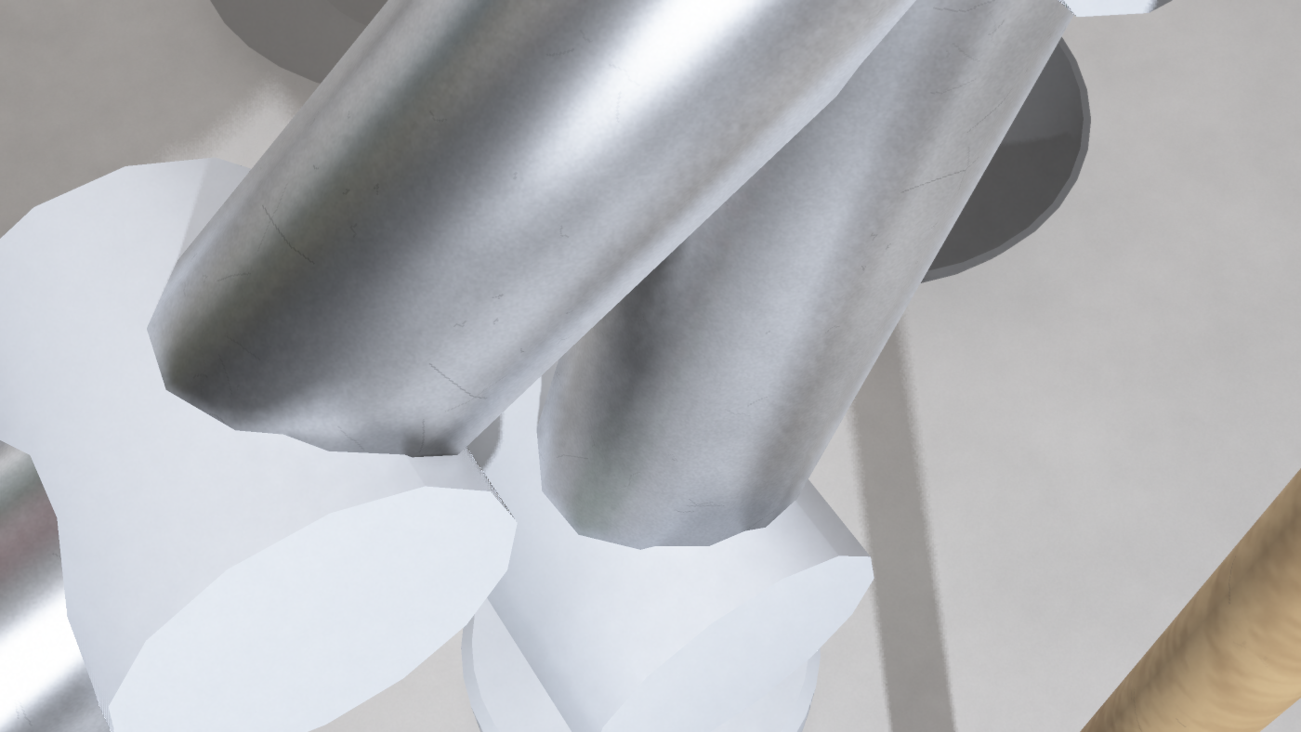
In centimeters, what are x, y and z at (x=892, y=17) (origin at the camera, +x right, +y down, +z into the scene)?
(3.9, -5.6, 22.2)

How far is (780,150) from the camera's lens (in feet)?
0.814

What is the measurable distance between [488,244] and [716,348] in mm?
66

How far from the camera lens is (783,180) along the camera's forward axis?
9.92 inches

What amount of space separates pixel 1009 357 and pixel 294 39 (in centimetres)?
34.2

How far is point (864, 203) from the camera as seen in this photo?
254mm

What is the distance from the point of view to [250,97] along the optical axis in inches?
24.73

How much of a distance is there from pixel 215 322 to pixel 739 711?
0.681 ft

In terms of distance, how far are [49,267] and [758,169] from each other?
0.483ft

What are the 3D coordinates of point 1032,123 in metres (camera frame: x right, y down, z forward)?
(0.159, -0.101, 0.581)

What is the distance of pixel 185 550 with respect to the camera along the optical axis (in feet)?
0.825

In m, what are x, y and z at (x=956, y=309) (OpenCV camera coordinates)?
(0.124, -0.023, 0.564)

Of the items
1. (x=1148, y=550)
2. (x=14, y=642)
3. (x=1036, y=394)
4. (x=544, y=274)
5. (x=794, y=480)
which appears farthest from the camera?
(x=1036, y=394)

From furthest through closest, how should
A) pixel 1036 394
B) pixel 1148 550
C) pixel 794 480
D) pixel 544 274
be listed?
pixel 1036 394
pixel 1148 550
pixel 794 480
pixel 544 274

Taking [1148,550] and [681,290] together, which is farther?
[1148,550]

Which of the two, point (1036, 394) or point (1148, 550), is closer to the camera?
point (1148, 550)

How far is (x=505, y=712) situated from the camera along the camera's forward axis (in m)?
0.443

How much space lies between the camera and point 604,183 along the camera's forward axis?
0.229 metres

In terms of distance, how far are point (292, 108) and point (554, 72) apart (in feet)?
1.429

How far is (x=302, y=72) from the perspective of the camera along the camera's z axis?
61.0cm

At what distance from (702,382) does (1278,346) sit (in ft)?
1.160

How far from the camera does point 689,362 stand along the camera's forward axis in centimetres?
29.0
